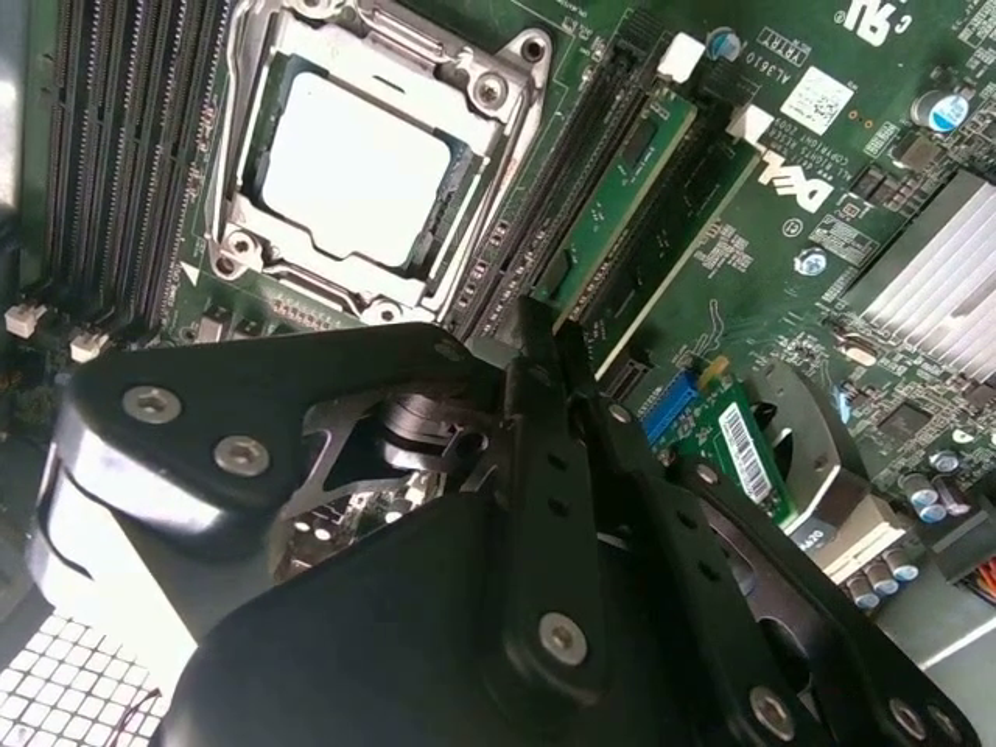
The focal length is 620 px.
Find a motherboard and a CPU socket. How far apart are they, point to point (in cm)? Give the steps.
Motherboard: at (620, 175), depth ≈ 15.7 cm
CPU socket: at (378, 136), depth ≈ 15.6 cm
Offset in the image plane ≈ 6.2 cm
Depth offset = 15.7 - 15.6 = 0.1 cm
Total distance = sqrt(offset in the image plane^2 + depth offset^2) = sqrt(6.2^2 + 0.1^2) = 6.2 cm
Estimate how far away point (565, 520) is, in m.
0.08
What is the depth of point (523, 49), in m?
0.15
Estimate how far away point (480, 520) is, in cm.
8.7
